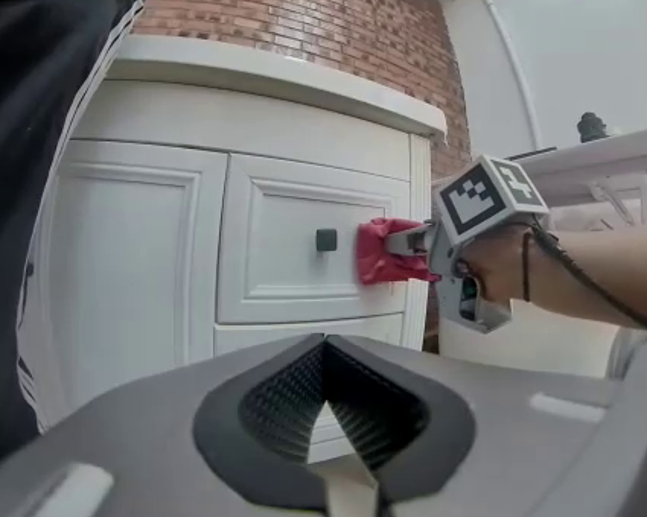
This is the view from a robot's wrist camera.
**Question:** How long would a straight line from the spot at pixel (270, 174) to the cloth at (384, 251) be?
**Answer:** 19.4 centimetres.

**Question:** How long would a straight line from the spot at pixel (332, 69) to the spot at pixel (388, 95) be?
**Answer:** 10.1 centimetres.

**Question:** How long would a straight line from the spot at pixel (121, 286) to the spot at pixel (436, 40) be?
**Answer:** 184.6 centimetres.

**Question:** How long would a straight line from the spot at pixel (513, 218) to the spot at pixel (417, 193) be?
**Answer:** 22.6 centimetres.

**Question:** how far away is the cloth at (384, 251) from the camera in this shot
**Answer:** 32.6 centimetres.

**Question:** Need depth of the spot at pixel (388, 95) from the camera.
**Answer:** 30.4 centimetres.

